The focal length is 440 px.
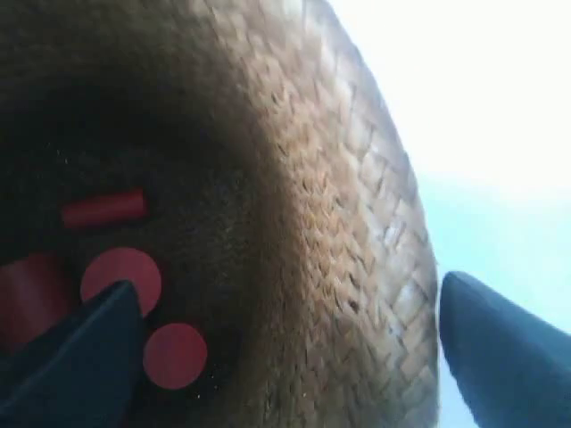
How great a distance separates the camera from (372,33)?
1.151 feet

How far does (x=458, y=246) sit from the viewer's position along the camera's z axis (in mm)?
329

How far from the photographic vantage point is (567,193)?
343 mm

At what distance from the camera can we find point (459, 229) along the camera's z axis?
1.084 feet

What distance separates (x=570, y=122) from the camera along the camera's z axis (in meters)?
0.36

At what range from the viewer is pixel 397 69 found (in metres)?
0.35
